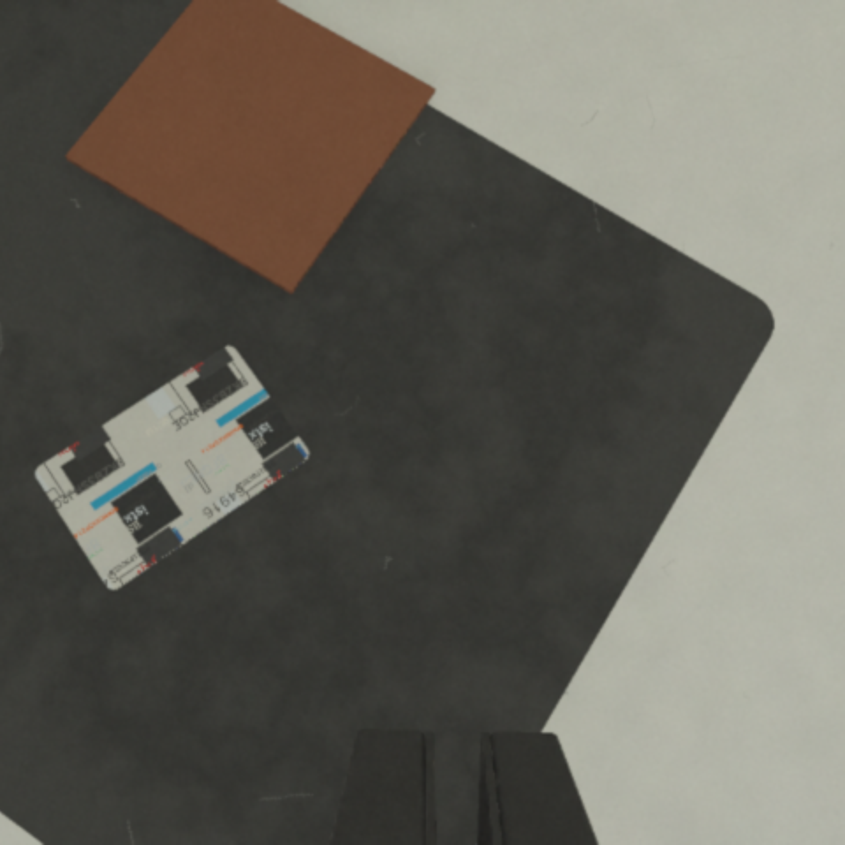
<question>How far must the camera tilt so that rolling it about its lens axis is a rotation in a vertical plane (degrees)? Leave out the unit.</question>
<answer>73</answer>
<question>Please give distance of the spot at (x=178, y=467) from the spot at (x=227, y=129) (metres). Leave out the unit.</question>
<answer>0.140</answer>
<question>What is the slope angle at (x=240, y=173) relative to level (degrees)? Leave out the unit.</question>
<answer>0</answer>
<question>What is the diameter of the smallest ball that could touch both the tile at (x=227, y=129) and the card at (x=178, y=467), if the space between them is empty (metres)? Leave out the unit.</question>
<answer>0.030</answer>
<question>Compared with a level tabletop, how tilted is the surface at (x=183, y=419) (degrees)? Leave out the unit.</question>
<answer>0</answer>
